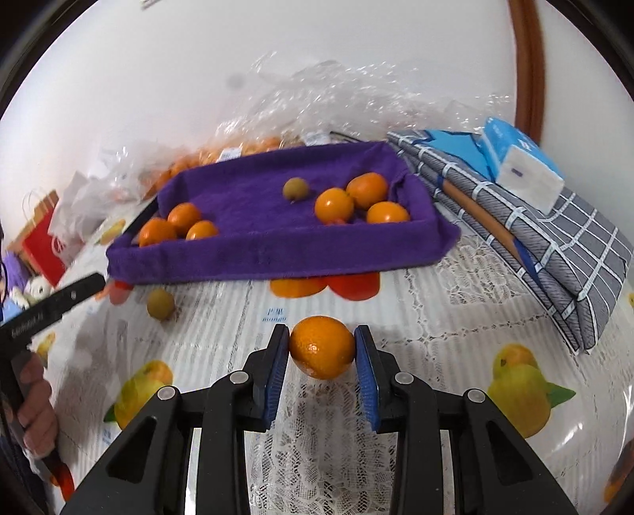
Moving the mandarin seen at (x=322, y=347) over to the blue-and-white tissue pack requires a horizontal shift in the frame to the right.
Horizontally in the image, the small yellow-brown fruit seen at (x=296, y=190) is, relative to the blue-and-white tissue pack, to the left.
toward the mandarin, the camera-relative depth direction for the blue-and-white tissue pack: closer
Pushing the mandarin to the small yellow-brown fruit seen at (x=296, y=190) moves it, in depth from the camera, farther
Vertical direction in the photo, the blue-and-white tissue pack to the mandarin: down.
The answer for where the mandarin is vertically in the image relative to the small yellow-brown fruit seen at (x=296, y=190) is down.
